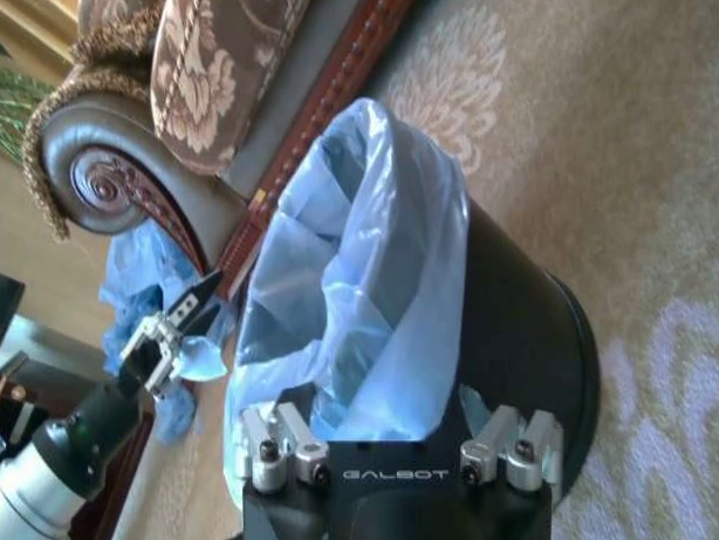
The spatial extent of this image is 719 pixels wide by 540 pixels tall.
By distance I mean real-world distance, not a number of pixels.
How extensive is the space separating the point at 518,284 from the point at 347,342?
0.568ft

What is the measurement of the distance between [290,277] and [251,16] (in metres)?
0.50

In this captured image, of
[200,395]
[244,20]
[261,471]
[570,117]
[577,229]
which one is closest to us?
[261,471]

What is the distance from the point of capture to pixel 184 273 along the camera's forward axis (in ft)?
4.36

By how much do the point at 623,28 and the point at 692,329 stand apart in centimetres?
29.4

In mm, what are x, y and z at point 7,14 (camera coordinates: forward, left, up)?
(2079, 1901, 1033)

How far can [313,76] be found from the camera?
86.6cm

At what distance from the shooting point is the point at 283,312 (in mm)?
379

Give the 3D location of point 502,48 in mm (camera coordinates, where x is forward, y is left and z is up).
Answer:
(627, -237, 275)

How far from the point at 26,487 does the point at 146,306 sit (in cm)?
128.9

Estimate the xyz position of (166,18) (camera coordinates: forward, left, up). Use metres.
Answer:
(0.749, 0.379, 0.371)

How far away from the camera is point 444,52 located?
779 millimetres

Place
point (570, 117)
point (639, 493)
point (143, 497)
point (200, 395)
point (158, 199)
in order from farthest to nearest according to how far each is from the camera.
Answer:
point (143, 497) → point (200, 395) → point (158, 199) → point (570, 117) → point (639, 493)

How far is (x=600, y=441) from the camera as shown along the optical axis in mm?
341

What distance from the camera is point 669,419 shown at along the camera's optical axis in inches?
12.07

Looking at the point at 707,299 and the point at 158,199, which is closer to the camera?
the point at 707,299

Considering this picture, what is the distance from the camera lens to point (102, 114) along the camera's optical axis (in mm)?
859

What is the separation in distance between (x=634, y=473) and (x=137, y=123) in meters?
1.01

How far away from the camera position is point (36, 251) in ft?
6.84

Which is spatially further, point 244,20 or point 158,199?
point 158,199

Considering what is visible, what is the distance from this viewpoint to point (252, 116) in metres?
0.82

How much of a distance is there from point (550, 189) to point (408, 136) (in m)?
0.29
